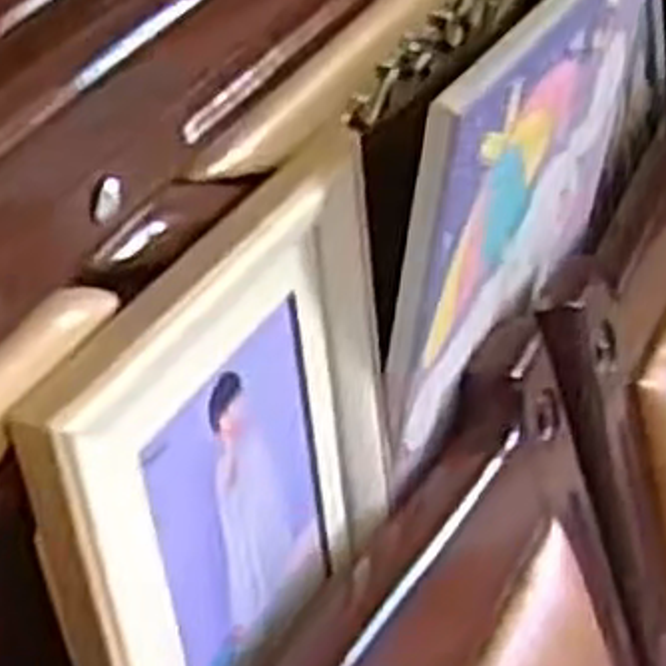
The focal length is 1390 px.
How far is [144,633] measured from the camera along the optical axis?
1.765 feet

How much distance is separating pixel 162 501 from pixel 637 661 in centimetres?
46.8

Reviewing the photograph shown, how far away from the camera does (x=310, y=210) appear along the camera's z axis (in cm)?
59.1

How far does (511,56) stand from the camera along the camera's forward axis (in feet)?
2.109

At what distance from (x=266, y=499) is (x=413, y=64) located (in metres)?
0.229

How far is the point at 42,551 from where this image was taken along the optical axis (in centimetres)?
48.7

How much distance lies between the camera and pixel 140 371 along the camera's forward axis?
50.5 cm

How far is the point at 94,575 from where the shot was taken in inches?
19.35

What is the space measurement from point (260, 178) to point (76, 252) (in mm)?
120

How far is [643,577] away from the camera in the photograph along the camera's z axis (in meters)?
0.912

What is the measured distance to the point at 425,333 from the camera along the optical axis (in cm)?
67.1

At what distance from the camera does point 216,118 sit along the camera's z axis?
0.537 metres

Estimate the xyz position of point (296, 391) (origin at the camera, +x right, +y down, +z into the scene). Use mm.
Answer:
(-16, 27, 631)

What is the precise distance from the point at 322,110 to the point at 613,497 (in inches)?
14.59

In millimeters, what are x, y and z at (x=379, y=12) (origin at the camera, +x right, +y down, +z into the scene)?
(22, -150, 652)

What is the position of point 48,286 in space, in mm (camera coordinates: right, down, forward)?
(-95, -16, 471)
